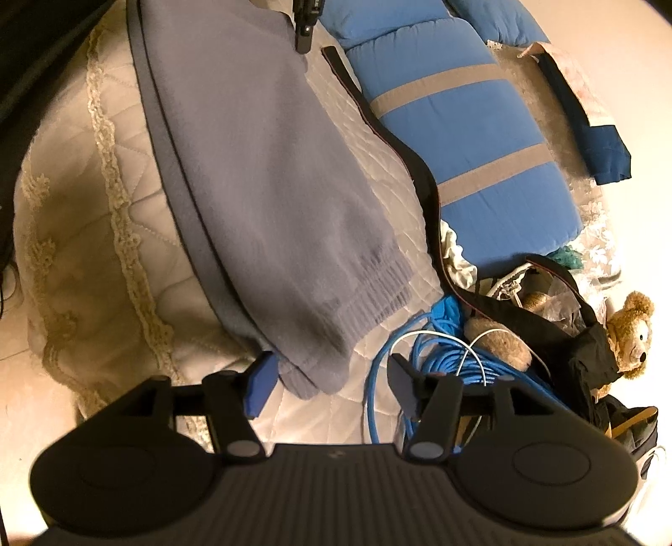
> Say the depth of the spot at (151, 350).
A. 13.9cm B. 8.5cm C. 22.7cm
A
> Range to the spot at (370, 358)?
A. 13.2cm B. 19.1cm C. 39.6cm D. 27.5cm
D
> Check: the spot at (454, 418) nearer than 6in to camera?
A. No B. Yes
B
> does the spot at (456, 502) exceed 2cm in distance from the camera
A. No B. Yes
B
